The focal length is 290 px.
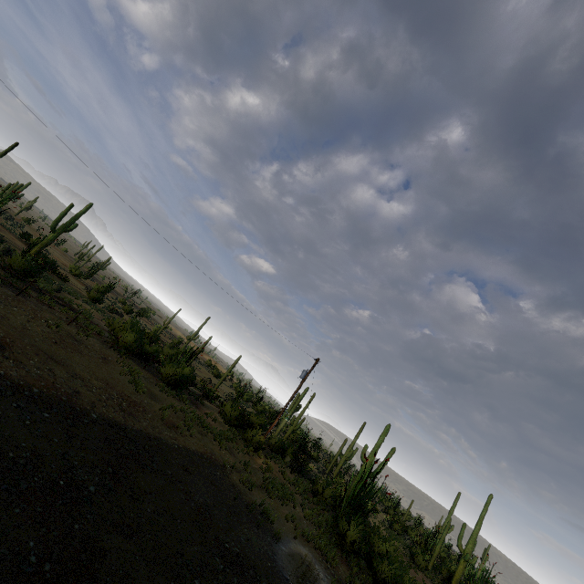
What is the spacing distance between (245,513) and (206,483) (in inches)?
73.8

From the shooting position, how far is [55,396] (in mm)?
8117

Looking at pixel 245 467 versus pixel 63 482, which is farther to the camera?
pixel 245 467

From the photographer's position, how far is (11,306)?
39.5ft

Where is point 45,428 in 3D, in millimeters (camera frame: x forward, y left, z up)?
(6676, 5643, -3119)

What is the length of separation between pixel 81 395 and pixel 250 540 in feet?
23.4

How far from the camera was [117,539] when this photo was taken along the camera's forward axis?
5387 millimetres

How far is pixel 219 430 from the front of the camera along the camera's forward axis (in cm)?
1850

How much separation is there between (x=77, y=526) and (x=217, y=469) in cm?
873

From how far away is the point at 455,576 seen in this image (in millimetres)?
28203

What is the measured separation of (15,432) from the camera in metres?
5.81

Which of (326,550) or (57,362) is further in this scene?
(326,550)

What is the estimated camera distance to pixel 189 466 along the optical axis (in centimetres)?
1089

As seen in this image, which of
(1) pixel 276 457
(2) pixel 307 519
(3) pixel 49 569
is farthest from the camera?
(1) pixel 276 457

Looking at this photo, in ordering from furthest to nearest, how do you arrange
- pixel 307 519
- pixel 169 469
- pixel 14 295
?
pixel 307 519 > pixel 14 295 > pixel 169 469

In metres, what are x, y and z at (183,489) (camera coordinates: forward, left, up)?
(8.85, 3.28, -5.99)

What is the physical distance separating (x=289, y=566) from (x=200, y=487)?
3.91 metres

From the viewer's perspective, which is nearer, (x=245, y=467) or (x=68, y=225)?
(x=245, y=467)

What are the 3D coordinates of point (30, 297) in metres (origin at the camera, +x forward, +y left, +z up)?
(14.97, 13.40, -0.30)

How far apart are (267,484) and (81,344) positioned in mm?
11829

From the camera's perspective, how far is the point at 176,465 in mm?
10062

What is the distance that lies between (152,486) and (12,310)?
959 cm

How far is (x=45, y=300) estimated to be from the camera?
16625 millimetres
